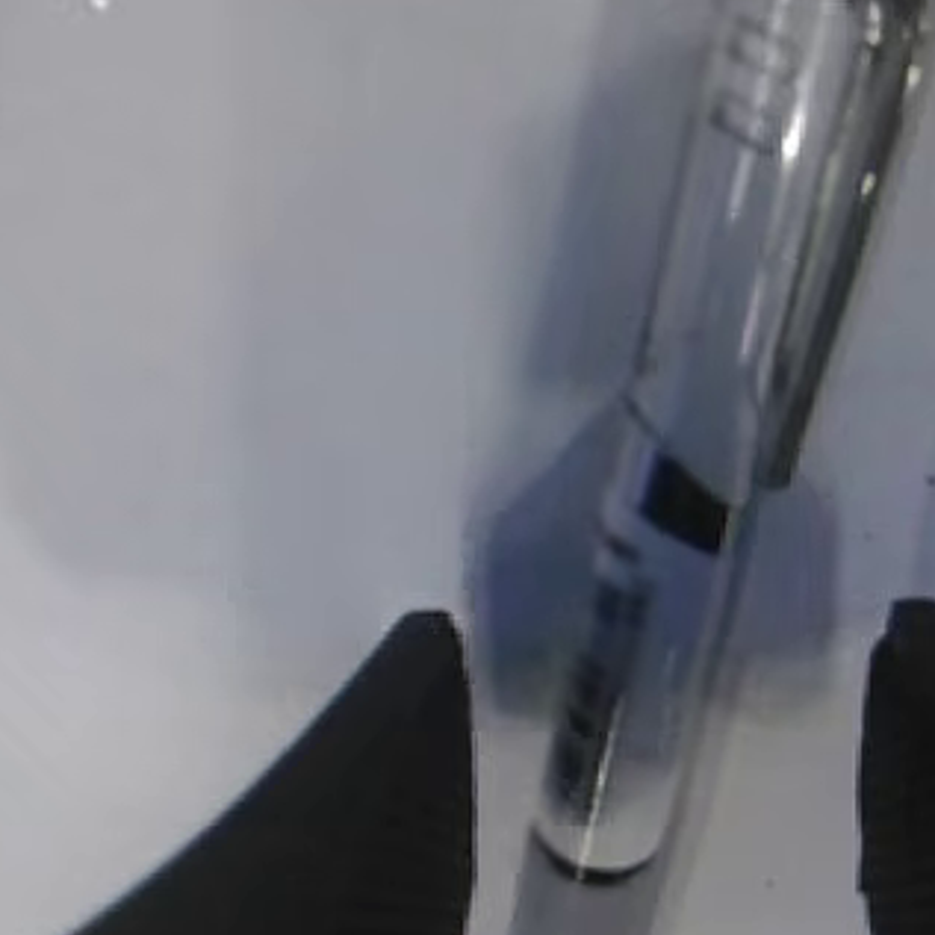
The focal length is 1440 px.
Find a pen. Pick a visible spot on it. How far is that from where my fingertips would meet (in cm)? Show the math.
Where the fingertips would meet: at (654, 648), depth: about 12.1 cm
Pen: at (818, 33), depth: about 10.0 cm
Ahead = object depth - fingertip depth = 10.0 - 12.1 = -2.1 cm
Right of the fingertips: about 1.1 cm
Down from the fingertips: about -4.7 cm
Total distance = sqrt(ahead^2 + right^2 + down^2) = sqrt((-2.1)^2 + 1.1^2 + (-4.7)^2) = 5.3 cm
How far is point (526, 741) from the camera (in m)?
0.132
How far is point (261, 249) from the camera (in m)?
0.115
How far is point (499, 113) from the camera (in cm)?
11.0
